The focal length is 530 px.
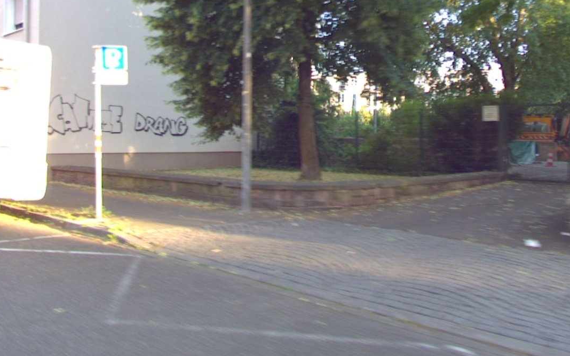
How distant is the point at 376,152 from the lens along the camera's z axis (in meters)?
17.8

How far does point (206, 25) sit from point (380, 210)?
543 cm

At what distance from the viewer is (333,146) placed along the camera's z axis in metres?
20.3

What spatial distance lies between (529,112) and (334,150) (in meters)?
7.27

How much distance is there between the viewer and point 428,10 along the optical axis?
449 inches

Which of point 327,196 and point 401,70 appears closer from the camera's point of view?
point 327,196

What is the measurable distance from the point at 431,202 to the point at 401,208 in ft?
3.52

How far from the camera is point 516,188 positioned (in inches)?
509

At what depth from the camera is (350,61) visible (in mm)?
13334

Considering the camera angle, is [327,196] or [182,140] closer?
[327,196]

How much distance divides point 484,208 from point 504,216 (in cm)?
86

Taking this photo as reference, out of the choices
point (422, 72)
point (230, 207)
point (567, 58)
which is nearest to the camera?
point (230, 207)

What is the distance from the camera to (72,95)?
16.8 m

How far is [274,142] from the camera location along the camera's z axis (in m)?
21.2

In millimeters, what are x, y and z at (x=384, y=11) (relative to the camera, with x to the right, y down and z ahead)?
(2192, -3565, 11386)

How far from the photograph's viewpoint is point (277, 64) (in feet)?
40.6

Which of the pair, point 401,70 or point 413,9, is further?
point 401,70

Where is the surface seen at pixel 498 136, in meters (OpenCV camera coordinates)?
(6.68, -1.24, 16.28)

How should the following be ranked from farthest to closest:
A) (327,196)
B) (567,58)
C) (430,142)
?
(567,58) > (430,142) > (327,196)

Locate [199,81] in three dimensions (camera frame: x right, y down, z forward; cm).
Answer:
(-194, -213, 1204)

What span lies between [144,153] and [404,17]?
34.4 ft

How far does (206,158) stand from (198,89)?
6.01 metres

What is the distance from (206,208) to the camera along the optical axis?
10.5 meters
